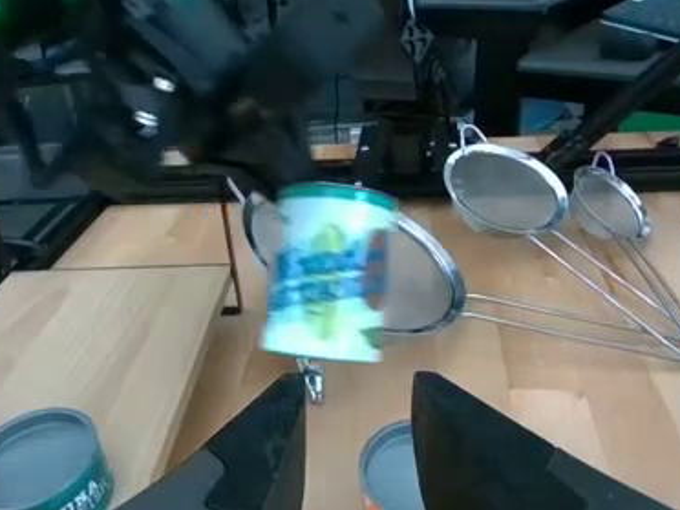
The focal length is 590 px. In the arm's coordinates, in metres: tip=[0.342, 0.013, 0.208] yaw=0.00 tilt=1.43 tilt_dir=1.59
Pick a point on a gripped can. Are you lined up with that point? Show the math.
Gripped can: pixel (326, 284)
Where the gripper would land if lowered vertically: below the picture
Error right in the picture: about -0.004 m
Error up in the picture: about 0.160 m
Picture right, in the arm's axes = (cos(yaw), sin(yaw)) = (cos(0.00), sin(0.00)) = (1.000, 0.000)
Picture up, in the arm's axes = (-sin(yaw), cos(yaw)) = (0.000, 1.000)
Move = error right * picture right + error up * picture up = -0.004 * (1.000, 0.000) + 0.160 * (0.000, 1.000) = (-0.004, 0.160) m
Goal = tip + move = (0.342, 0.013) + (-0.004, 0.160) = (0.338, 0.173) m
Length of the move = sqrt((-0.004)^2 + 0.160^2) = 0.160 m
Lined up (within 0.02 m)? 0.160 >= 0.02, so no
